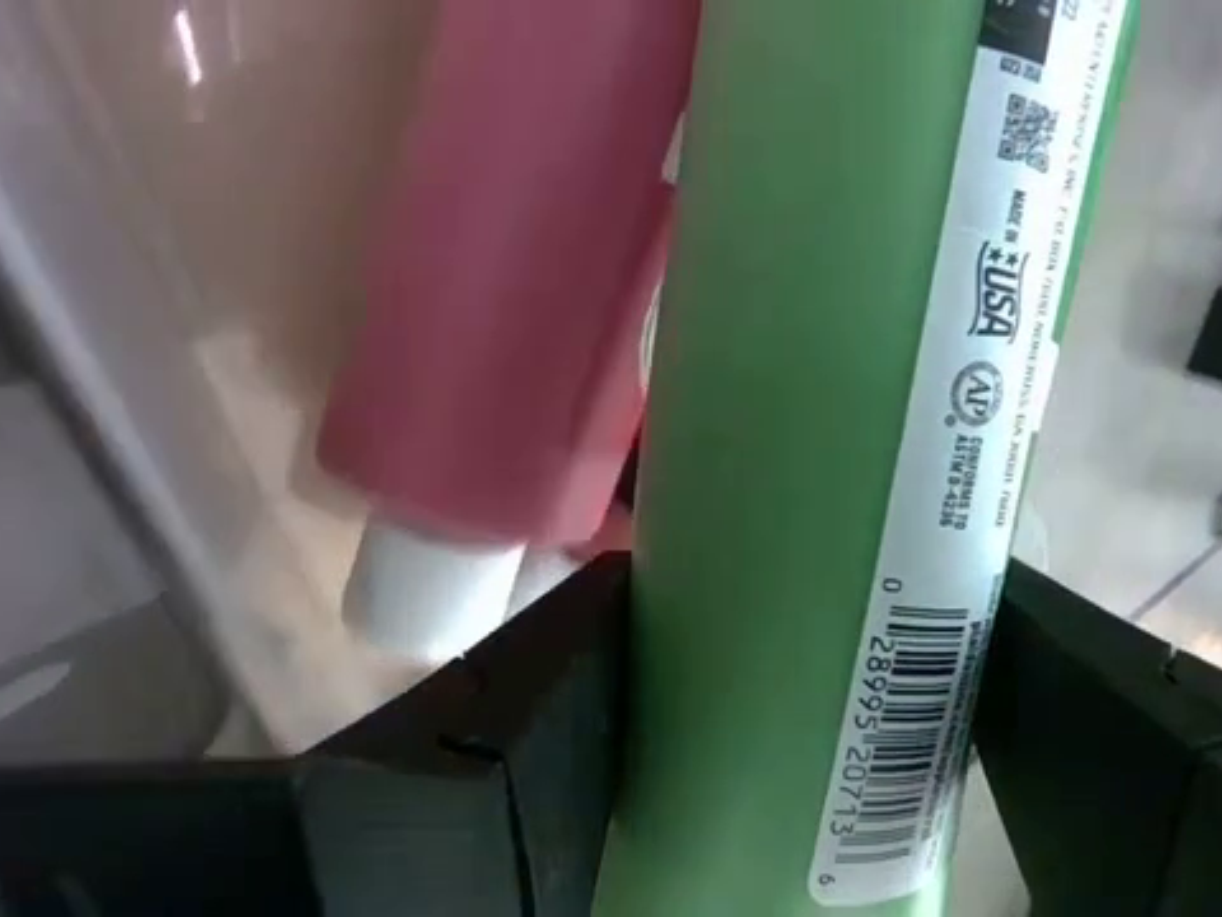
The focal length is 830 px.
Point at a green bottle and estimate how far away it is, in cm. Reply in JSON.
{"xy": [889, 154], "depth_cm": 7.3}
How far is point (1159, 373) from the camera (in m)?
2.450
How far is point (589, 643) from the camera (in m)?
0.080
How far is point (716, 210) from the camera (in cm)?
8.1
